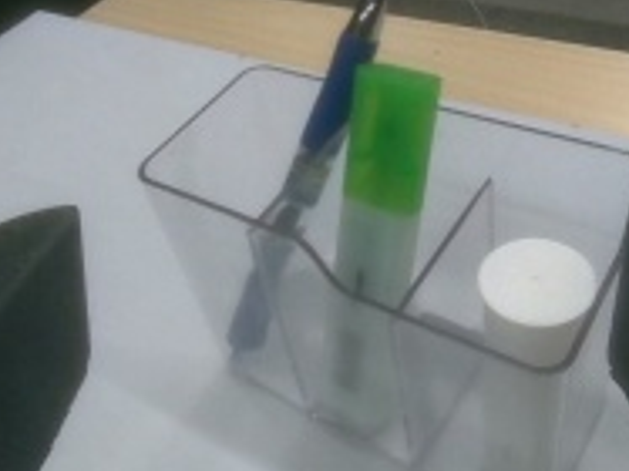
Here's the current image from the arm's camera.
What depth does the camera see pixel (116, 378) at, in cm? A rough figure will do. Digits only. 29
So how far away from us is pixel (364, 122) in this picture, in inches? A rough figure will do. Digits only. 8
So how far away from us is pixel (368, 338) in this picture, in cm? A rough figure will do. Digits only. 20
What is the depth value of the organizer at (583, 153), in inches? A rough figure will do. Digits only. 8
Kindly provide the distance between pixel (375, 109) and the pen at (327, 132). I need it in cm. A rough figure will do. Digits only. 2
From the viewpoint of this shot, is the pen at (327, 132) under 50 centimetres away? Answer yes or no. yes
